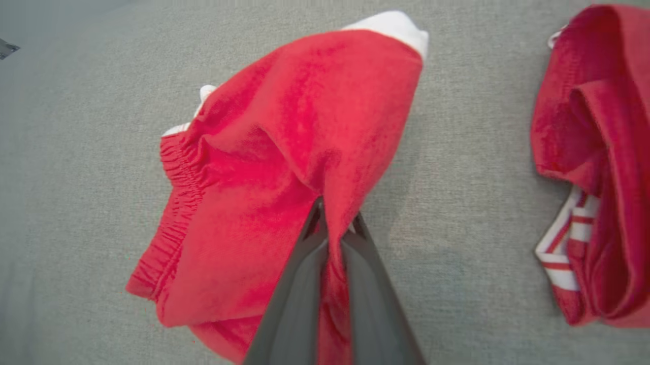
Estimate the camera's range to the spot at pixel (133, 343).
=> It's about 6.7 in away.
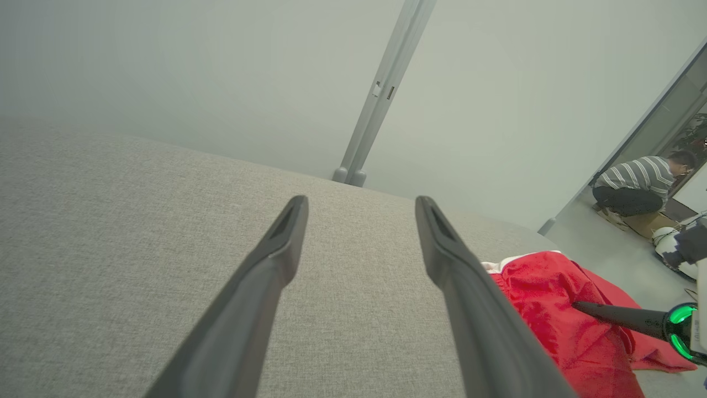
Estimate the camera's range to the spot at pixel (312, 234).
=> It's about 12.0 in away.
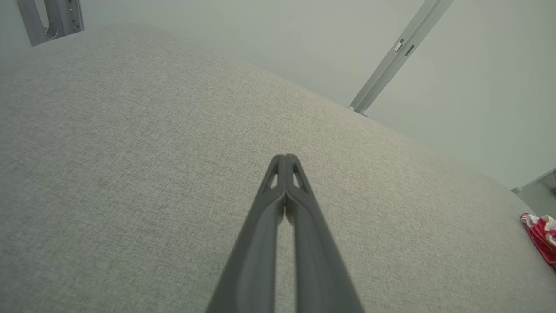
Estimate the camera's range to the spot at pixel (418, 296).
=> It's about 7.5 in away.
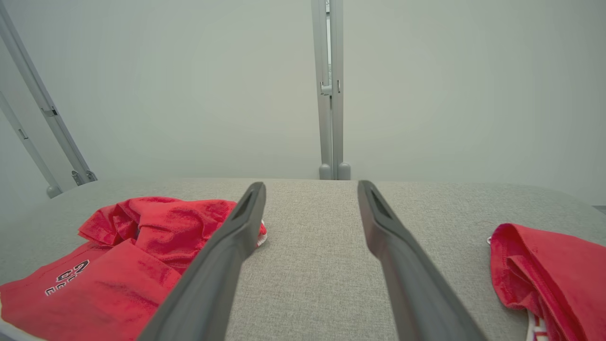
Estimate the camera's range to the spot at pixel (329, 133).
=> It's about 27.5 in away.
